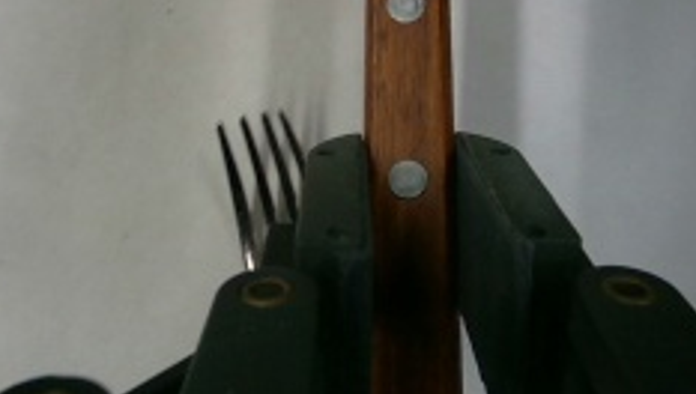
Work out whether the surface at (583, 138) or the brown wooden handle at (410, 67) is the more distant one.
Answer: The surface at (583, 138).
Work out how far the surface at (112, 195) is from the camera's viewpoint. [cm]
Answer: 17 centimetres.
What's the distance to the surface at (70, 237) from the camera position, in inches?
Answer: 7 inches.
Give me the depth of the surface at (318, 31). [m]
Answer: 0.16 metres.
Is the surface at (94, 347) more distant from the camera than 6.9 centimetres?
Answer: Yes.
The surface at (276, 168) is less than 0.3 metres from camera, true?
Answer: Yes.
